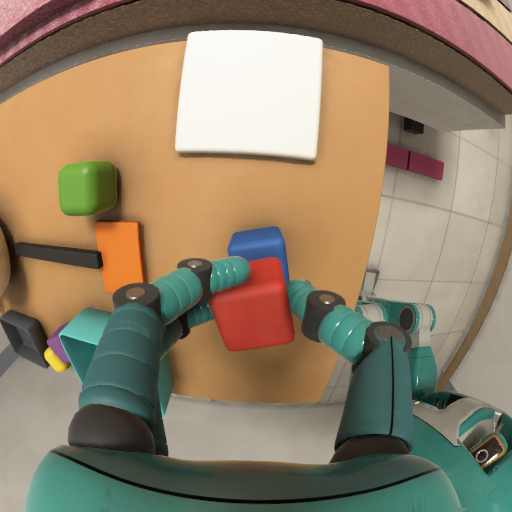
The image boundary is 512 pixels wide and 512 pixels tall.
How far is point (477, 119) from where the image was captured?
0.362 metres

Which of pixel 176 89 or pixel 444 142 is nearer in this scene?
pixel 176 89

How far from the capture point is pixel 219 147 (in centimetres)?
16.1

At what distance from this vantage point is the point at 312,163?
0.173 meters

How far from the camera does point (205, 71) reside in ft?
0.453

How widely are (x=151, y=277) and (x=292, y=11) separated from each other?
0.454 meters

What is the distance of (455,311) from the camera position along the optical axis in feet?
3.733

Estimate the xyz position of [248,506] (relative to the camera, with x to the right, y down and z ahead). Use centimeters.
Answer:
(-0.1, 3.1, 1.7)

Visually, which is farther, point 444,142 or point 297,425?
point 297,425

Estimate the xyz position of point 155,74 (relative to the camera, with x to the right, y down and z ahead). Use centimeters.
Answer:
(-8.4, -15.2, 14.4)

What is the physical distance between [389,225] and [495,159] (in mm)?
924

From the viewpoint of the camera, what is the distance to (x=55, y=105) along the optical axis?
0.469 ft

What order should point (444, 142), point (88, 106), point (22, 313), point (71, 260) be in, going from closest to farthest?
point (88, 106)
point (71, 260)
point (22, 313)
point (444, 142)

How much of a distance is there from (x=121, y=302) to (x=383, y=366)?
86mm

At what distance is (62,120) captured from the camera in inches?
5.92

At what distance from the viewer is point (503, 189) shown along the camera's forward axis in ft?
2.761

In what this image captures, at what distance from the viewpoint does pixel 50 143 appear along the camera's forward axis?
0.517 ft

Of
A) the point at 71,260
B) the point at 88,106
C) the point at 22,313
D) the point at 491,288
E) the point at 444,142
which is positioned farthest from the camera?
the point at 491,288

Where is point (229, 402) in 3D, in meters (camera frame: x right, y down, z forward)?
(-0.179, 0.990, 1.378)

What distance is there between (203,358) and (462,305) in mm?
1697

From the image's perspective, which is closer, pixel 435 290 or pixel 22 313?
pixel 22 313

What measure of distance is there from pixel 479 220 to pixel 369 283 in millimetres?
842

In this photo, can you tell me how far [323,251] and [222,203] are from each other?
9.5 centimetres
